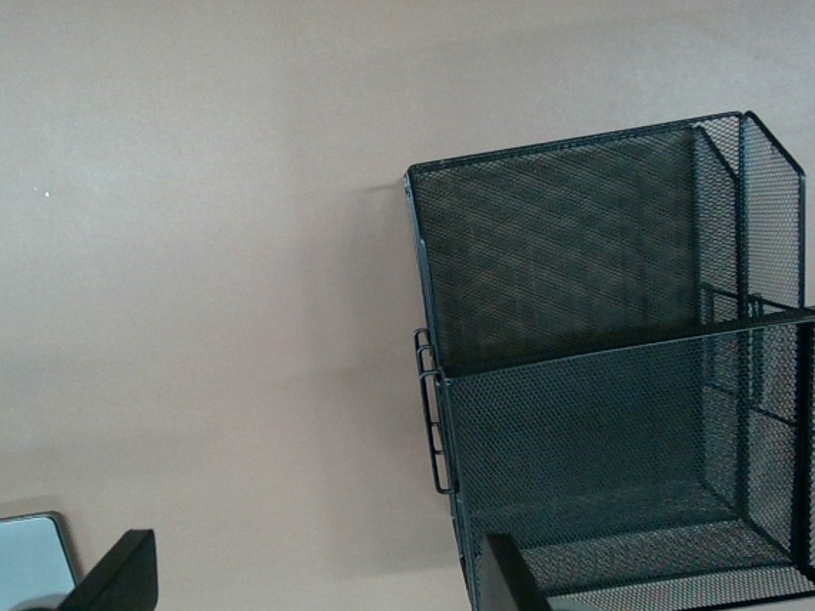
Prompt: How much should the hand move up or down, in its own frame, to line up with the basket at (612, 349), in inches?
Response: 1.4 in up

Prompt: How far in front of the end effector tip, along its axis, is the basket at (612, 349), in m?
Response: 0.182 m

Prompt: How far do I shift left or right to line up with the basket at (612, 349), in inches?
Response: 6.6 in right

